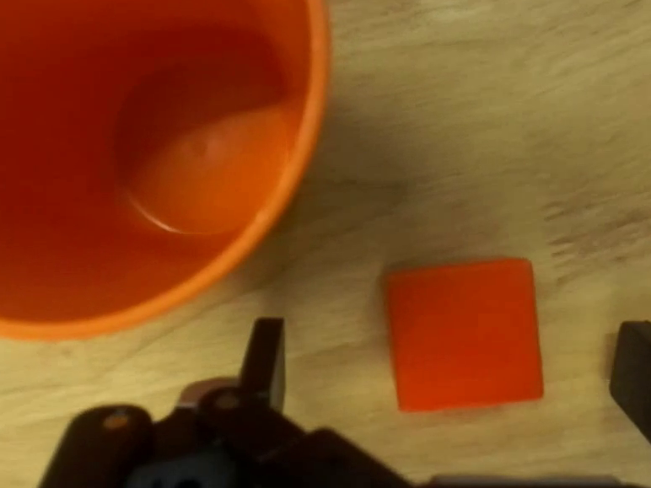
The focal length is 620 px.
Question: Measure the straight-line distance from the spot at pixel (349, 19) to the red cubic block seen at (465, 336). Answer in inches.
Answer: 3.5 inches.

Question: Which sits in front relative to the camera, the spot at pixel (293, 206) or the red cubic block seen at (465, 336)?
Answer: The red cubic block seen at (465, 336).

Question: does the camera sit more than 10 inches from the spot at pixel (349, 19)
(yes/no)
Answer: No.

